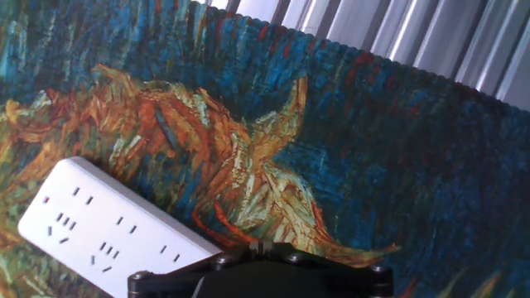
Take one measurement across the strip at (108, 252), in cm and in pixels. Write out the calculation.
True size: about 7.7 cm
Edge pixels: (89, 282), (144, 200)
Apparent size = sqrt((144 - 89)^2 + (282 - 200)^2) = 99 px
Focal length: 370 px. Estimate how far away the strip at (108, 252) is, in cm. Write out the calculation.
Depth = focal length * true size / apparent size = 370 * 7.7 / 99 = 28.8 cm
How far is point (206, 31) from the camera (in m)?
0.319
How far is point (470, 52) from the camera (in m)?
0.322
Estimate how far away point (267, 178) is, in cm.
32.6
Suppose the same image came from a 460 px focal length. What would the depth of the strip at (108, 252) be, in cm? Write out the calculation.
Depth = focal length * true size / apparent size = 460 * 7.7 / 99 = 35.8 cm
